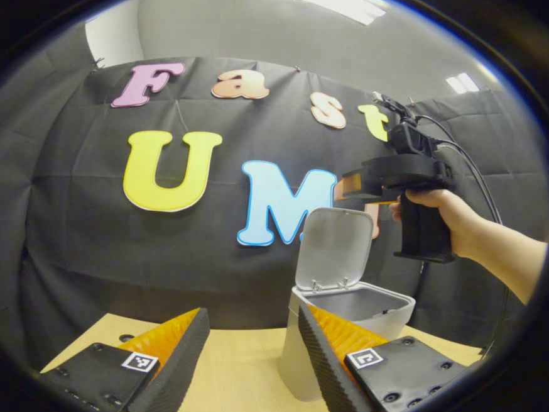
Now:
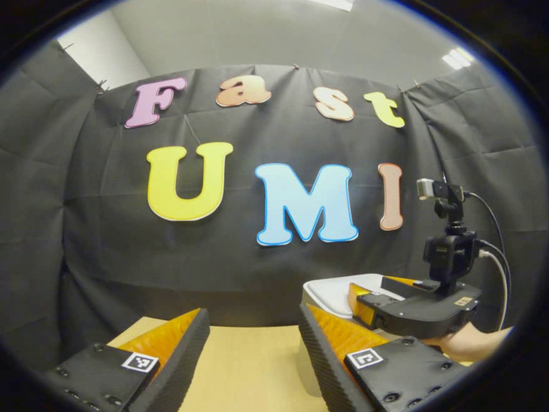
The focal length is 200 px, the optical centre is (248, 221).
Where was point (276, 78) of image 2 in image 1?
[276, 77]
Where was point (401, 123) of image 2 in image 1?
[388, 138]
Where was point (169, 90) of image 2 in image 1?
[165, 74]
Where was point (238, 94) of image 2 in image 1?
[235, 87]
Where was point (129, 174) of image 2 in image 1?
[107, 155]
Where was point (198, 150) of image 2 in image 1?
[185, 137]
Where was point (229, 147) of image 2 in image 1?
[218, 139]
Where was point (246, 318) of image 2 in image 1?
[218, 320]
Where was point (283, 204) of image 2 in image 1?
[267, 203]
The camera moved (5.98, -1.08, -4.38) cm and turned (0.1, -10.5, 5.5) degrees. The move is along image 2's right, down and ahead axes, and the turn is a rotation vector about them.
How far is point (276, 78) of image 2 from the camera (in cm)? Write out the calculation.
Same point in image 1: (276, 77)
Lens distortion: too large to triangulate
Estimated depth ~ 80.1 cm
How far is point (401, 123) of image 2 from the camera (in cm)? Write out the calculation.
Same point in image 1: (388, 138)
Lens distortion: too large to triangulate
Estimated depth ~ 81.5 cm
